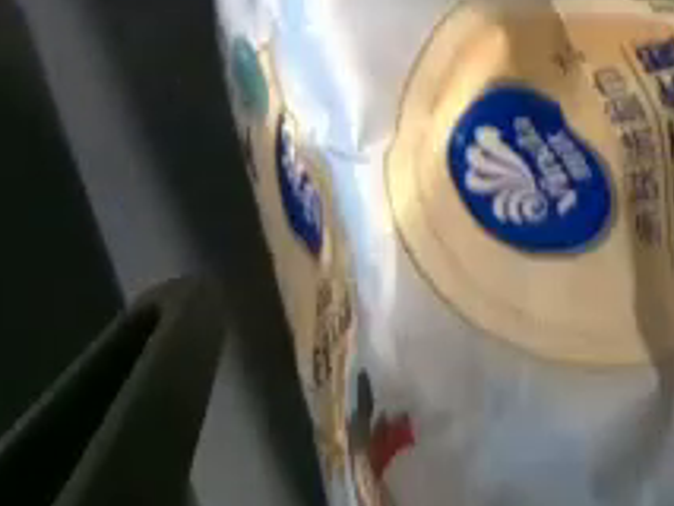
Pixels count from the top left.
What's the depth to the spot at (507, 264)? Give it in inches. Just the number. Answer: 5.2
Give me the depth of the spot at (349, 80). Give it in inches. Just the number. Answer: 5.3
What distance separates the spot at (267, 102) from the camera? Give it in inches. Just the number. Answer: 6.3
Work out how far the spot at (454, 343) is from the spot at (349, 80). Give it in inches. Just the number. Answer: 1.4
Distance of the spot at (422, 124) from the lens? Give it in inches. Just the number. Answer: 5.2
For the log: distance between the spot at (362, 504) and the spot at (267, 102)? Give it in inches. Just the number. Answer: 2.4
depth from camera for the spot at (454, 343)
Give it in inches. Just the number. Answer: 5.1
